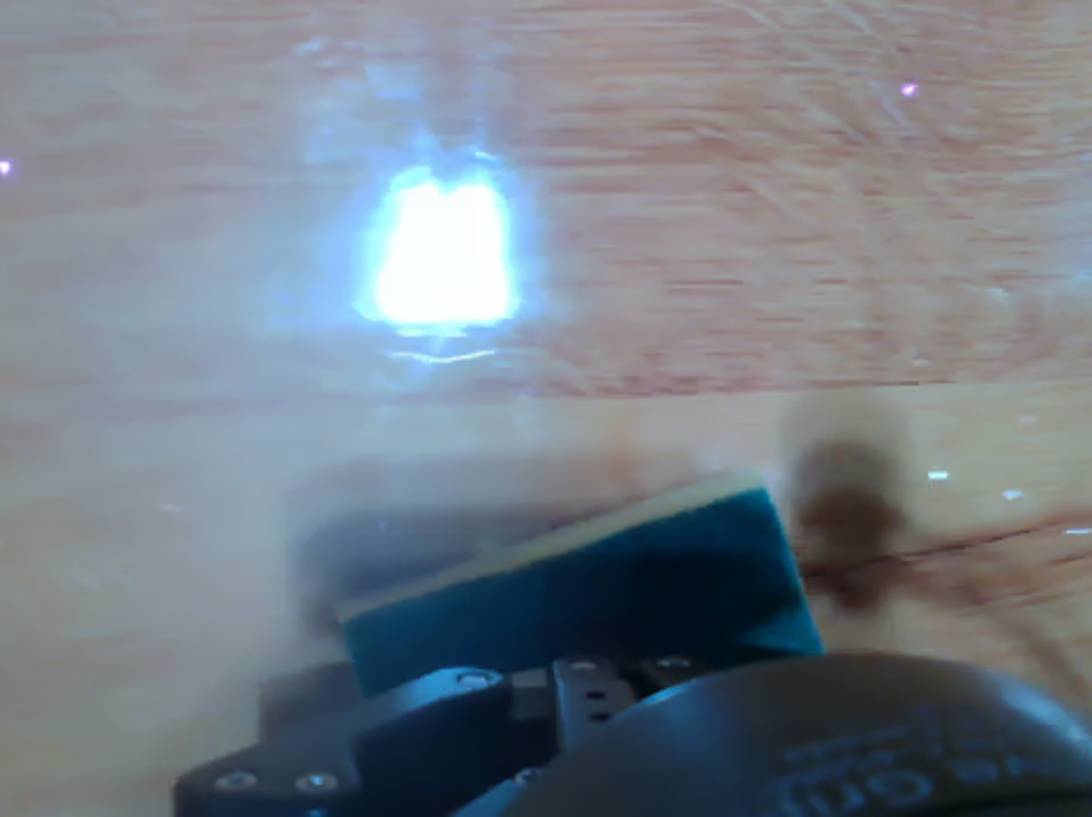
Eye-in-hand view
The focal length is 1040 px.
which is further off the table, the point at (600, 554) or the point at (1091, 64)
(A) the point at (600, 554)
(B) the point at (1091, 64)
A
